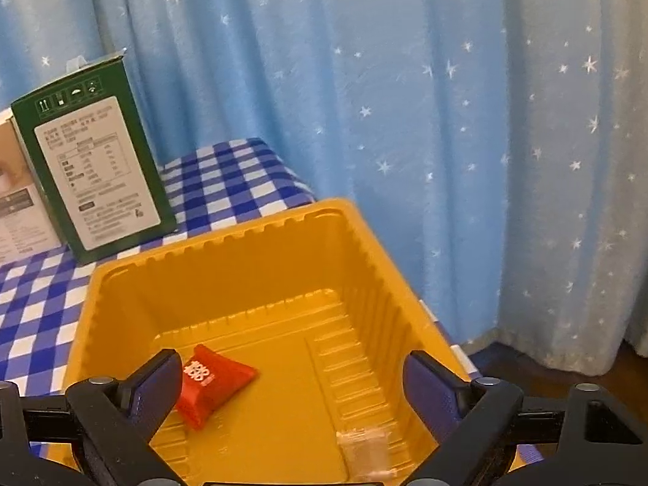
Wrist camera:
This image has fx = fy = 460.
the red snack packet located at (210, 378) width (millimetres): 35
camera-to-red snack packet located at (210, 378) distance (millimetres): 279
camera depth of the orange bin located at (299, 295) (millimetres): 366
